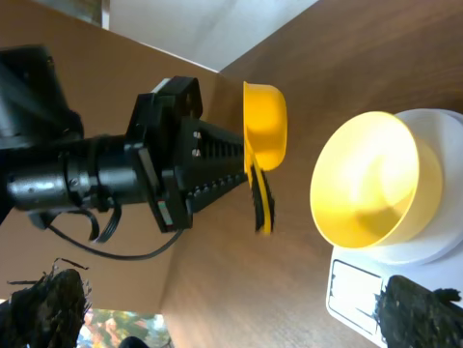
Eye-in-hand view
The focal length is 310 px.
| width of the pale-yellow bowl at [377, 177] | 0.11m. |
